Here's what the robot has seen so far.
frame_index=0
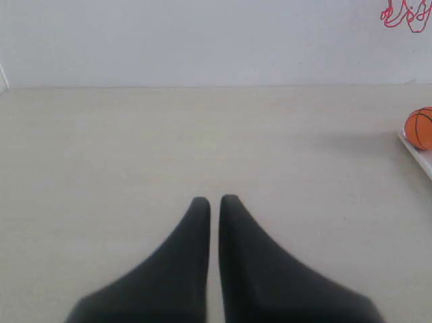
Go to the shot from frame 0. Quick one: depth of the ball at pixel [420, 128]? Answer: 449 mm
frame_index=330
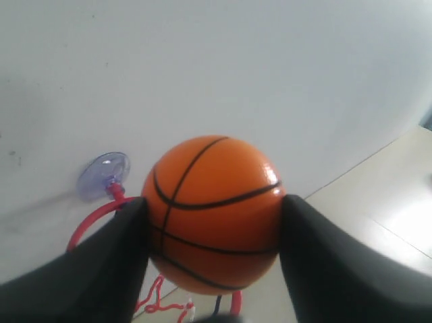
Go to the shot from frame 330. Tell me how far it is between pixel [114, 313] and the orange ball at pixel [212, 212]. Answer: 42 mm
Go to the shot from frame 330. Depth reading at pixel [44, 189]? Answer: 196 mm
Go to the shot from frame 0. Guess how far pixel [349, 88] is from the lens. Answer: 661 mm
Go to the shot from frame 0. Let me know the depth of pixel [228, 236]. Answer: 92 mm
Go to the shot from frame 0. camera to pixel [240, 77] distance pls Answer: 665 mm
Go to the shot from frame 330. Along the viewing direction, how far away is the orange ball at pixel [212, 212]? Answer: 107 mm
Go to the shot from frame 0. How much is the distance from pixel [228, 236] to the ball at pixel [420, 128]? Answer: 451 mm
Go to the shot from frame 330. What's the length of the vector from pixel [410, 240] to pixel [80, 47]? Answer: 800 mm
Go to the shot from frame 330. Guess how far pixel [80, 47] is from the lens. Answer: 164 mm
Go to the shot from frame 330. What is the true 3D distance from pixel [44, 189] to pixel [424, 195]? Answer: 1062 mm
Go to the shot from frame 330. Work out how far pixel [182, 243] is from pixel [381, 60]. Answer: 569 mm
